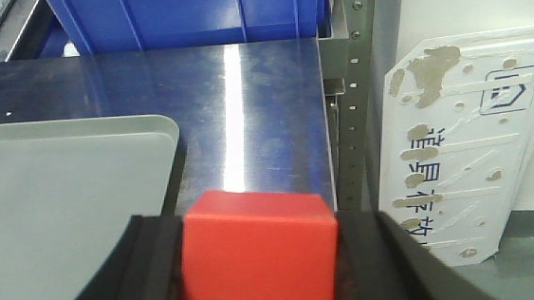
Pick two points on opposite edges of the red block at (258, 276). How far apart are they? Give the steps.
Actual size ≈ 3.2 cm
Opposite edges: (183, 275), (333, 278)
Size in pixels = sqrt((333 - 183)^2 + (278 - 275)^2) = 150 px
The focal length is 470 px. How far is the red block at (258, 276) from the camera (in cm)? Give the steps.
Depth = focal length * actual size / size in pixels = 470 * 3.2 / 150 = 10.0 cm
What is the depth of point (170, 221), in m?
0.108
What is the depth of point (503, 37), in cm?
80.4
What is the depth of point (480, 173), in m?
1.007
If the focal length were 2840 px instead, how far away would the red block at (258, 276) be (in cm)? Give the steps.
Depth = focal length * actual size / size in pixels = 2840 * 3.2 / 150 = 60.6 cm
